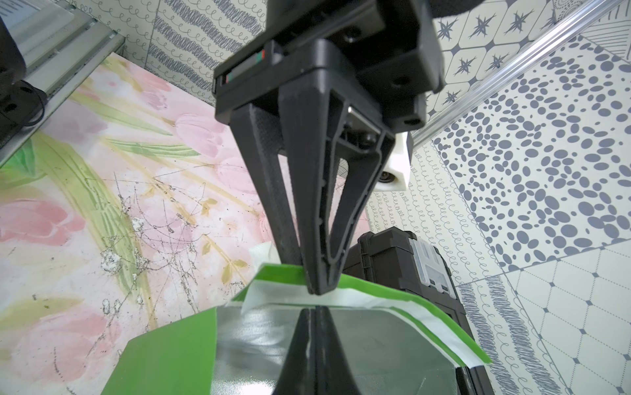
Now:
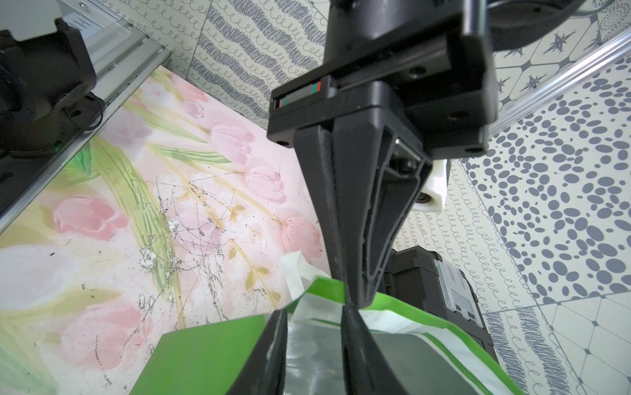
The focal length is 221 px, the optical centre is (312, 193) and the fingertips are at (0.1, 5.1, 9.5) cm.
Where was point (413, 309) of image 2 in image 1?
[377, 286]
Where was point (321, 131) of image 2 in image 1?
[253, 110]
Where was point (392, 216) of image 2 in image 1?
[354, 194]
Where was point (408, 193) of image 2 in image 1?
[370, 169]
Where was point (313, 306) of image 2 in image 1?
[266, 292]
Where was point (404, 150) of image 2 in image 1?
[359, 121]
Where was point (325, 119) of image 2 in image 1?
[270, 89]
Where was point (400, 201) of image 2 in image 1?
[362, 179]
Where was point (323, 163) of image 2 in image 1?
[258, 143]
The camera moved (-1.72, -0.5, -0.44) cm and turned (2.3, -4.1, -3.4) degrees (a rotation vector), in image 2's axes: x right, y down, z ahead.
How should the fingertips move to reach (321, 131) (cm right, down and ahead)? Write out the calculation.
Match in image 1: (253, 110)
Lens distortion: small
Corrected for the turn = (253, 110) rotated by (-2.3, 4.1, 3.4) degrees = (275, 118)
Shift in x = 275 - 321 = -46 px
Pixels from centre = 275 - 312 = -37 px
Depth = (focal length * move right - pixels from centre * move ahead) / shift = (221 * (-1.72) - (-37) * (-0.44)) / (-46) = (-380.12 - 16.28) / (-46) = -396.4 / (-46) = 8.6 cm
Right of the camera ~ 0.4 cm
Down from the camera ~ -2.2 cm
From the fingertips = (right, down, depth) - fingertips = (0.4, -2.2, 8.6) - (0.1, 5.1, 9.5) = (0.3, -7.3, -0.9) cm
Would the fingertips close on that exact spot? no
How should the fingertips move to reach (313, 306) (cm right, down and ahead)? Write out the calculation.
Match in image 1: (266, 292)
Lens distortion: small
Corrected for the turn = (266, 292) rotated by (-2.3, 4.1, 3.4) degrees = (276, 299)
Shift in x = 276 - 313 = -37 px
Pixels from centre = 276 - 312 = -36 px
Depth = (focal length * move right - pixels from centre * move ahead) / shift = (221 * (-1.72) - (-36) * (-0.44)) / (-37) = (-380.12 - 15.84) / (-37) = -395.96 / (-37) = 10.7 cm
Right of the camera ~ 0.0 cm
Down from the camera ~ 5.1 cm
From the fingertips = (right, down, depth) - fingertips = (0.0, 5.1, 10.7) - (0.1, 5.1, 9.5) = (-0.1, 0.0, 1.2) cm
Would the fingertips close on that exact spot? maybe
